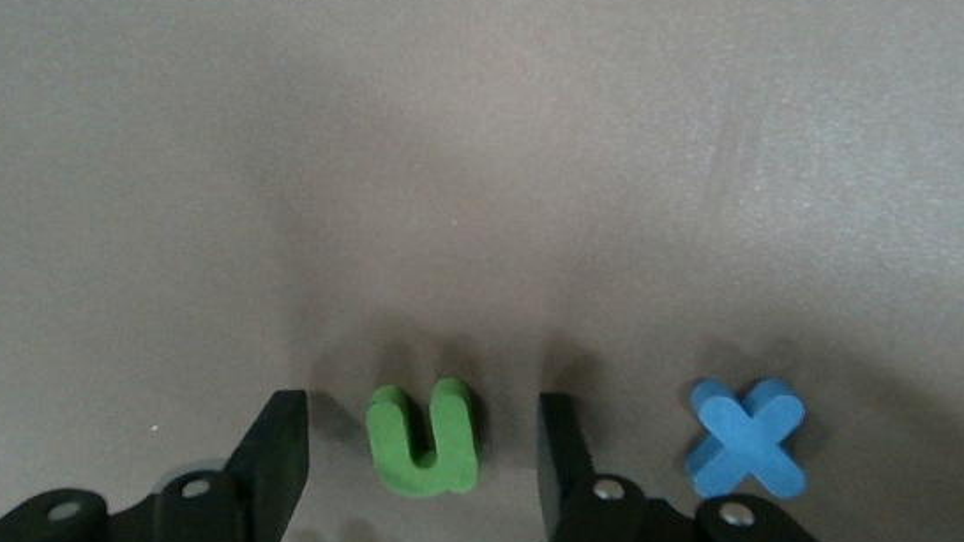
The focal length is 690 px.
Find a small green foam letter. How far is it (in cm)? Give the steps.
Pixel: (412, 468)
Edges: (371, 445), (474, 432)
Span in pixels = sqrt((474 - 371)^2 + (445 - 432)^2) = 104 px
Physical span ≈ 2.3 cm
Depth = focal length * physical span / span in pixels = 690 * 2.3 / 104 = 15.3 cm
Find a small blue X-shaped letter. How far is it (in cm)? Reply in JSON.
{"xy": [749, 431], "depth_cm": 14.6}
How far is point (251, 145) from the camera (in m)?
0.149
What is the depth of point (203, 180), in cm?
15.1
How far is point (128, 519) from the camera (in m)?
0.113
